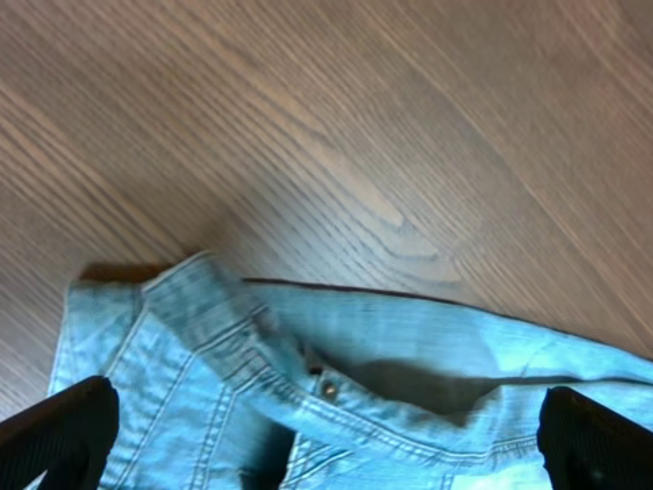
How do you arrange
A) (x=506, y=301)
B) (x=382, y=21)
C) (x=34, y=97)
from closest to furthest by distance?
(x=34, y=97) < (x=382, y=21) < (x=506, y=301)

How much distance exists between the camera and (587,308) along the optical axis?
369 mm

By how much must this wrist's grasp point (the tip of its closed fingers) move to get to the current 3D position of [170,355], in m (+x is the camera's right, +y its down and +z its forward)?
(-0.096, 0.034, 0.178)

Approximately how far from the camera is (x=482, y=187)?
33.9cm

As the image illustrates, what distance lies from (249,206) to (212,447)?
0.529 feet

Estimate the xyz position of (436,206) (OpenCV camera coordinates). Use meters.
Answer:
(0.082, -0.029, 0.330)

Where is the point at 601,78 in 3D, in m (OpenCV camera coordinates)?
(0.227, -0.137, 0.358)

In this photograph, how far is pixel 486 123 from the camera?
336 millimetres

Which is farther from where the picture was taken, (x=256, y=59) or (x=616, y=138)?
(x=616, y=138)

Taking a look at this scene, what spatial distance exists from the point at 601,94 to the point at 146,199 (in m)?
0.363

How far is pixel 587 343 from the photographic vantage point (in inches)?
14.59

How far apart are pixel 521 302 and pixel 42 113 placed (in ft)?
1.188

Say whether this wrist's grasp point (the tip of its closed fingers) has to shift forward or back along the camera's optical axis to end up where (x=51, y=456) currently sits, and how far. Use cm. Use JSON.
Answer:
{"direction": "back", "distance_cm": 1.9}

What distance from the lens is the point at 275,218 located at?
0.993 ft

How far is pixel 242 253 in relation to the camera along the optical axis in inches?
11.78

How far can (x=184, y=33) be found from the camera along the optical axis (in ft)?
0.925

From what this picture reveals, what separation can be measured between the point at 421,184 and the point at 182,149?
0.552ft

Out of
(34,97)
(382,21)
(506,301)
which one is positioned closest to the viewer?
(34,97)

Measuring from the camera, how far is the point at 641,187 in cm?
37.4

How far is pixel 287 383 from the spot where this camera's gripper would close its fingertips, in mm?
195

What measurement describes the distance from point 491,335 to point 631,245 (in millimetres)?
153

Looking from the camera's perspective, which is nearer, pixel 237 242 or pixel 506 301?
pixel 237 242

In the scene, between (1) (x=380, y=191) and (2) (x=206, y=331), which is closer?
(2) (x=206, y=331)

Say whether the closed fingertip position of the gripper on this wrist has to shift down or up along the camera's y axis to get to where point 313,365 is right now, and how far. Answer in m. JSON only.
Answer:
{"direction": "down", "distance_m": 0.048}

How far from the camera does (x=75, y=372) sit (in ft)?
0.896

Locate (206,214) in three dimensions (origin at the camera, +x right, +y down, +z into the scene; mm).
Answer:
(-79, -20, 292)

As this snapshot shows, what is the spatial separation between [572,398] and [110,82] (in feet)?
0.960
